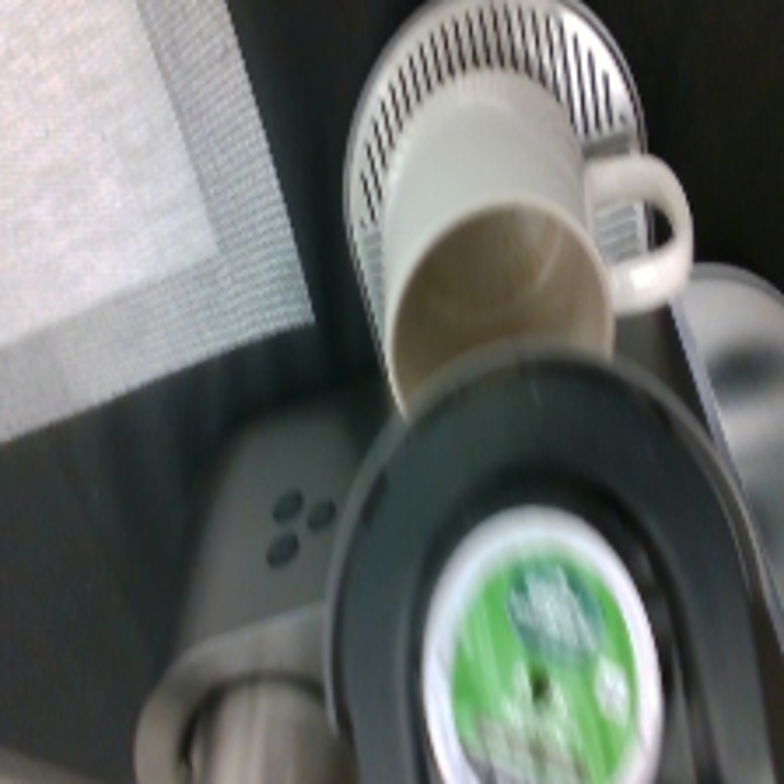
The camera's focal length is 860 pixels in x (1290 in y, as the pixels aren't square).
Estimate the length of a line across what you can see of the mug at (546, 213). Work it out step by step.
Physical size ≈ 13.2 cm
Opposite edges: (382, 258), (676, 178)
Size in pixels = sqrt((676 - 382)^2 + (258 - 178)^2) = 305 px
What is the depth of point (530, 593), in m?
0.184
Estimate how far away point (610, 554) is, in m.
0.183
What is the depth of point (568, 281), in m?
0.408
